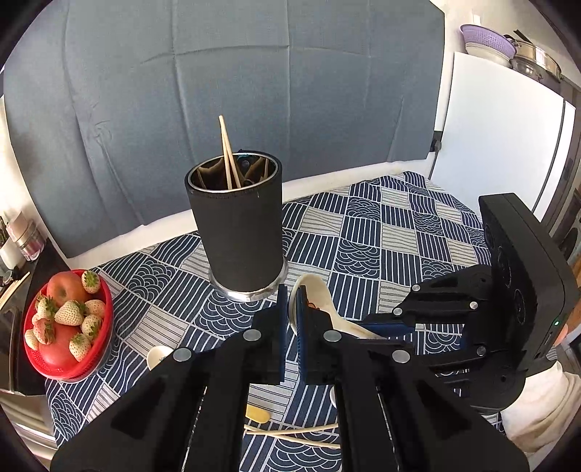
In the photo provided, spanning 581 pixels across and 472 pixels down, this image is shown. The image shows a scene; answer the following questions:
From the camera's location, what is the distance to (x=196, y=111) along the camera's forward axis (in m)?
0.318

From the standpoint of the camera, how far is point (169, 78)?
0.843 ft

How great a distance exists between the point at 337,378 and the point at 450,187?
0.942 meters

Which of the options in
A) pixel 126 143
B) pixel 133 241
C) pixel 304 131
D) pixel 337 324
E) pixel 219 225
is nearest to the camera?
pixel 337 324

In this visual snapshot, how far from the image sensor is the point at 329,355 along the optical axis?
0.072 metres

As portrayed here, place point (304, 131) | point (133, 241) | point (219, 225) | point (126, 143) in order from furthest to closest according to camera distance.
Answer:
1. point (304, 131)
2. point (133, 241)
3. point (126, 143)
4. point (219, 225)

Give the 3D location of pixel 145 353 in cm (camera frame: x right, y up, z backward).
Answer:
(-18.5, -15.1, -21.4)

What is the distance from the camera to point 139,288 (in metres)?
0.290

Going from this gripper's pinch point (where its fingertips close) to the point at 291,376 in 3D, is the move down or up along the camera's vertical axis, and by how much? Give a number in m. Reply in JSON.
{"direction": "down", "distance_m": 0.120}

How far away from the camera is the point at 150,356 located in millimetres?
198

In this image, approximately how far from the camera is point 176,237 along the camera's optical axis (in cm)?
37.6

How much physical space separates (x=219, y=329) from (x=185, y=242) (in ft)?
0.595

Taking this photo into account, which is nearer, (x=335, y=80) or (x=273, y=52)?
(x=273, y=52)

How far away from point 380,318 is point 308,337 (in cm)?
9.8

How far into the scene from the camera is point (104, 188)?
0.306 m

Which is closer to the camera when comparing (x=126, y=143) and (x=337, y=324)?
(x=337, y=324)

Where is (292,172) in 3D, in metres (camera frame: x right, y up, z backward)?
(0.007, 0.146, -0.497)

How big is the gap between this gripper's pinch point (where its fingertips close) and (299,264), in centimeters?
20.9

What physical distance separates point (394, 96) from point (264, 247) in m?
0.553

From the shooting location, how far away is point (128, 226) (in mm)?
379

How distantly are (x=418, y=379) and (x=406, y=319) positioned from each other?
0.329ft

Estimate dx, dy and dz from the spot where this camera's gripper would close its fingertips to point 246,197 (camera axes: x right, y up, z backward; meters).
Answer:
(-0.039, 0.070, -0.068)

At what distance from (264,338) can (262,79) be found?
0.412 m

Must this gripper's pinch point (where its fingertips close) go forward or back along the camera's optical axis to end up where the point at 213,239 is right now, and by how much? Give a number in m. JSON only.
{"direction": "forward", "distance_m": 0.100}

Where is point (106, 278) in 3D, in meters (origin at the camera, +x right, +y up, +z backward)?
(-0.322, -0.075, -0.292)

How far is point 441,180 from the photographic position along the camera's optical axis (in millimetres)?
751

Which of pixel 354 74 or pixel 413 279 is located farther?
pixel 354 74
